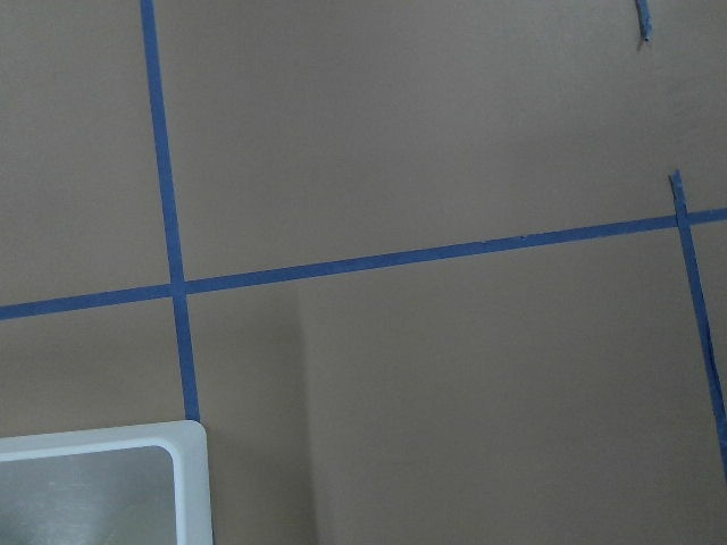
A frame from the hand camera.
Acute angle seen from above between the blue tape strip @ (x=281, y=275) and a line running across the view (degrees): 8
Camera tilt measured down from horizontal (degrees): 83
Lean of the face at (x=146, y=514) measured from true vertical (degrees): 86
